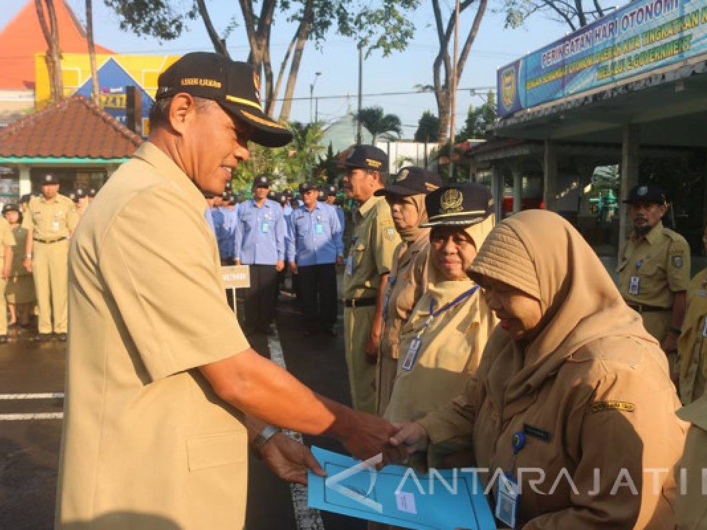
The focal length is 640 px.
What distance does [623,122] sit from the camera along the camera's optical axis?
1158 centimetres

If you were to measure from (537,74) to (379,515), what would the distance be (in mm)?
12070

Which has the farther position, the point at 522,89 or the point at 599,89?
the point at 522,89

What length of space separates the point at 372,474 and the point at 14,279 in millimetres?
9472

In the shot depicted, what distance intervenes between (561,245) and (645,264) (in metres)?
4.42

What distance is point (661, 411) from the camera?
1.61 metres

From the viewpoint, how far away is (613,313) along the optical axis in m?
1.77

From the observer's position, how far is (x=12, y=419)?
5.65 metres

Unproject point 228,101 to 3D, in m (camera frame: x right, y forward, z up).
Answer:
(-0.35, 1.76, 0.45)

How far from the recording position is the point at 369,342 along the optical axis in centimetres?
482

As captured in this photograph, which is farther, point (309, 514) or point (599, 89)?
point (599, 89)

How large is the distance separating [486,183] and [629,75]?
13.6 m

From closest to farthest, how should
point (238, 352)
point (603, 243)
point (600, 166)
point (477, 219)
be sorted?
point (238, 352), point (477, 219), point (603, 243), point (600, 166)

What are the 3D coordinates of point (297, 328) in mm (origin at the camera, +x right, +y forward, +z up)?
(-870, 9880, -978)

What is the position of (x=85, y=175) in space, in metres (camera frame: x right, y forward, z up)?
(-5.41, 12.96, 1.80)

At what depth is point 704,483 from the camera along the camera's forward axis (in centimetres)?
125

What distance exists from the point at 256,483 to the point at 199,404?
2992 mm

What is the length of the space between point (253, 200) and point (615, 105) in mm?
5972

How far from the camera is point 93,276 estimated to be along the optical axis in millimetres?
1565

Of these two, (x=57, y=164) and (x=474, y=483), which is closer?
(x=474, y=483)

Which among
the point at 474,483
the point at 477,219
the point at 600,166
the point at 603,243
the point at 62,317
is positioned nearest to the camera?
the point at 474,483

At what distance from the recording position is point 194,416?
1614 millimetres

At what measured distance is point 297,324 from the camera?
10146 mm
